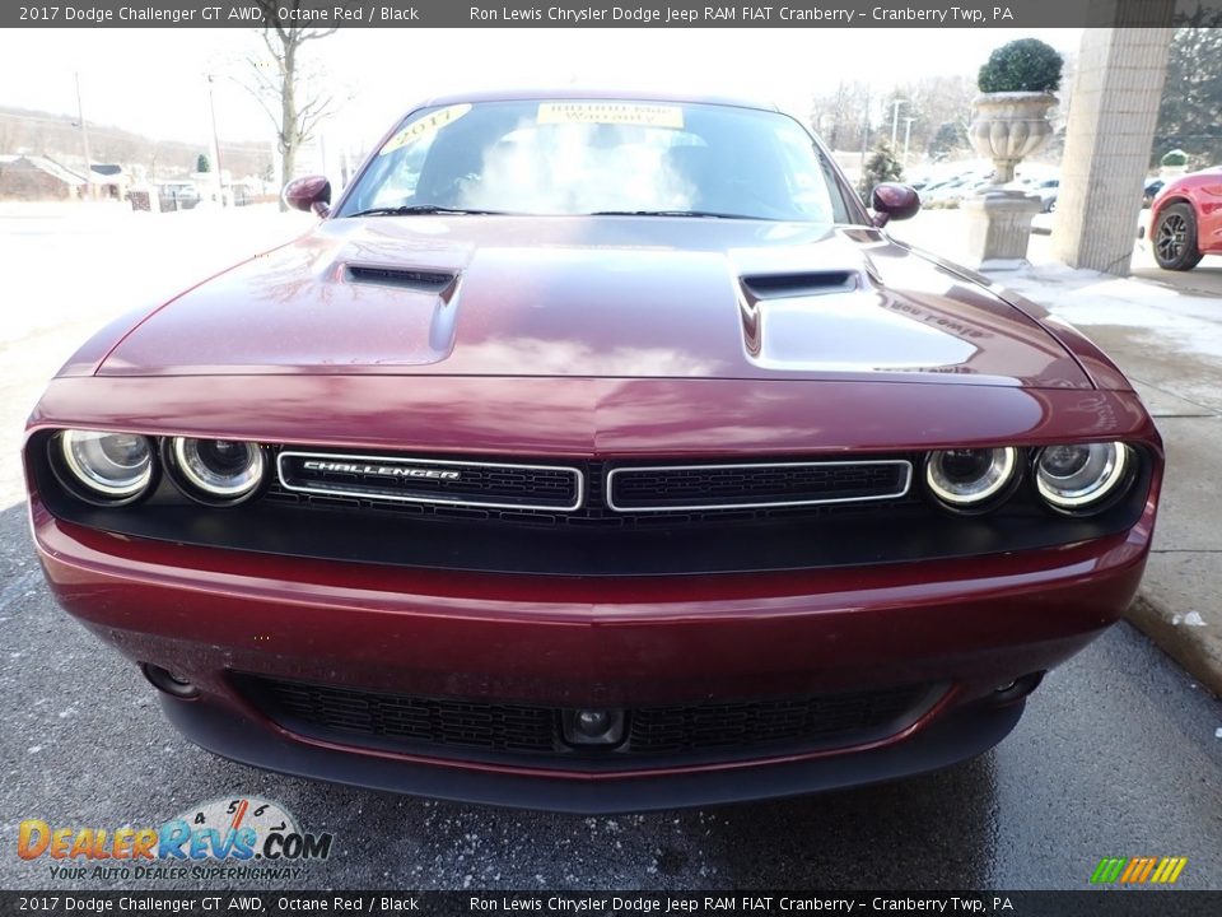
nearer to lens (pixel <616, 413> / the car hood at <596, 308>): pixel <616, 413>
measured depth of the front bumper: 1.66 metres
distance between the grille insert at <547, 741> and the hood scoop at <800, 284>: 0.97 metres
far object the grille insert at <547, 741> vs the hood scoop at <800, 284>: the hood scoop
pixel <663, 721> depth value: 1.84 metres
